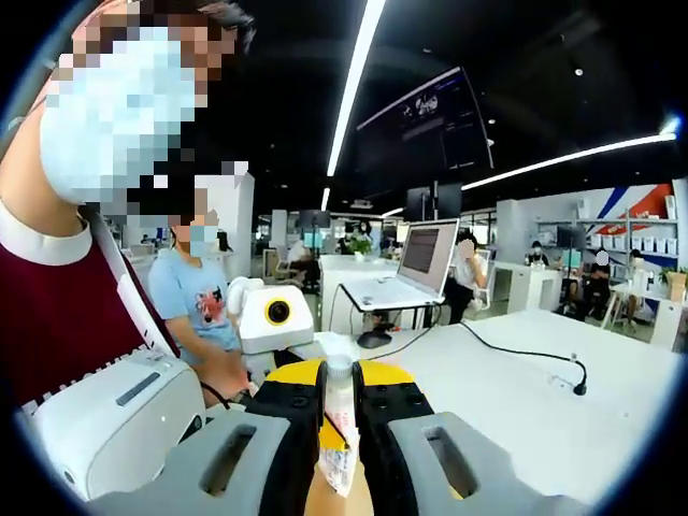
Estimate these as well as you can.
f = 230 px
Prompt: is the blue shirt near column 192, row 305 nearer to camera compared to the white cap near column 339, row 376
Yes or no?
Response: No

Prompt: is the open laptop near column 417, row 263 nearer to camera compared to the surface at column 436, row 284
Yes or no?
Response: No

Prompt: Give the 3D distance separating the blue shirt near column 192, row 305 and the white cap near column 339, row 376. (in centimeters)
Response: Around 75.6 cm.

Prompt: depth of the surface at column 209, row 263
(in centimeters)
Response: Estimated at 80.0 cm.

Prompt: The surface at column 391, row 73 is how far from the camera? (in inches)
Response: 72.9 in, roughly.

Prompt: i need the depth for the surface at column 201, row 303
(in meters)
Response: Around 0.685 m.

